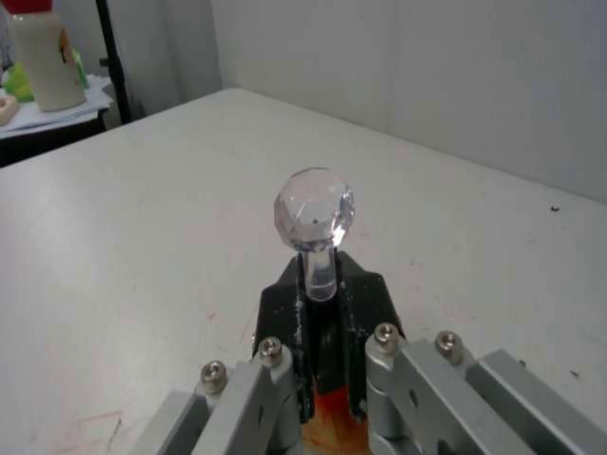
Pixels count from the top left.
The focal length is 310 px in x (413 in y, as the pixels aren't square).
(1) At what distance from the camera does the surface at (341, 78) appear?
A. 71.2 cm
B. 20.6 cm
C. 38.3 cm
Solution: C
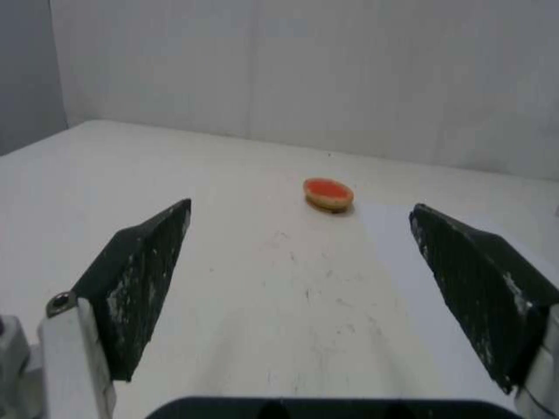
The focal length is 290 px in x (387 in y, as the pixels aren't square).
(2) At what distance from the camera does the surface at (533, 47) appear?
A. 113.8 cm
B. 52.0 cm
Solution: B
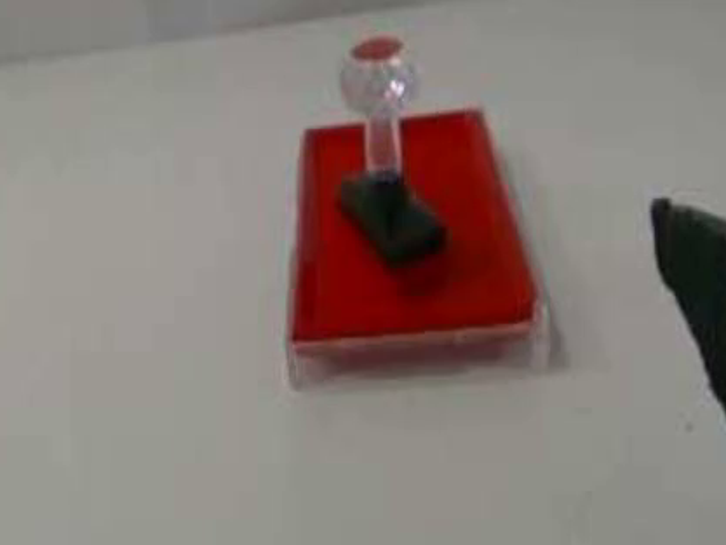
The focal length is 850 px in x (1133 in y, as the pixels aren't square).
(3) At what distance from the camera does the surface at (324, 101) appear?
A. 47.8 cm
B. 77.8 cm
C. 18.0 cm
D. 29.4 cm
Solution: A
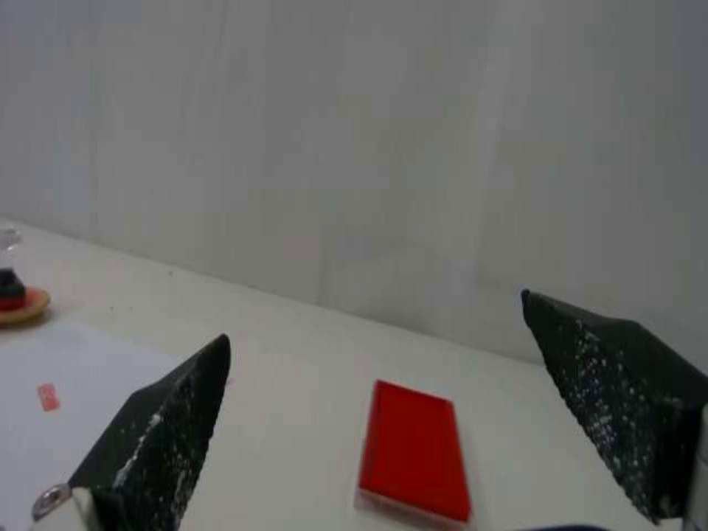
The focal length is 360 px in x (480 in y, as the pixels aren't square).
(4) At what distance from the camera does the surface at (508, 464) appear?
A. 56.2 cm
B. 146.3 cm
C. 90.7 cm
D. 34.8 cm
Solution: D
